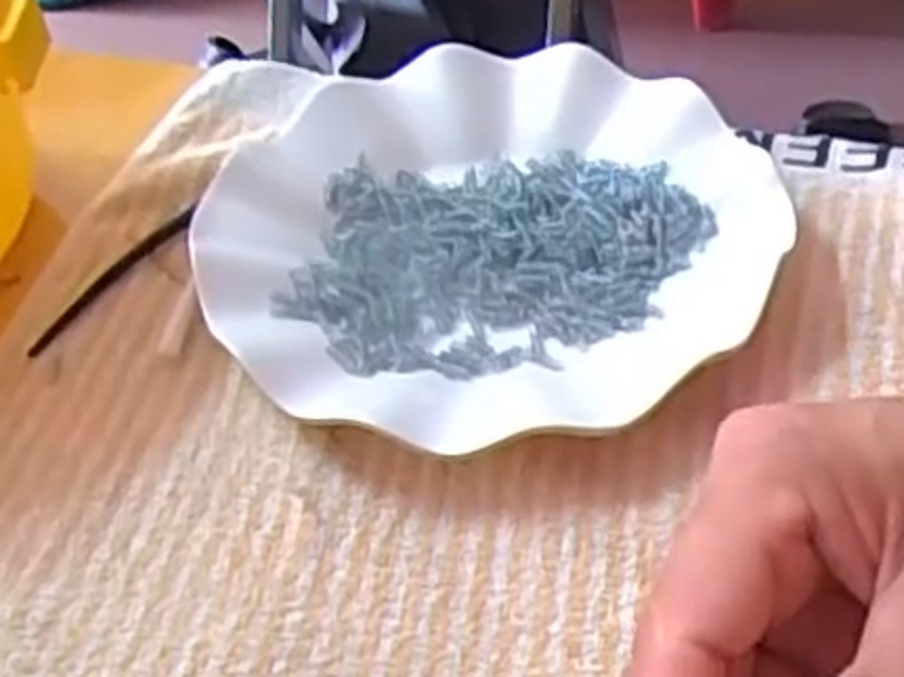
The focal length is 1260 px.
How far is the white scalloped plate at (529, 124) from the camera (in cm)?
41.6
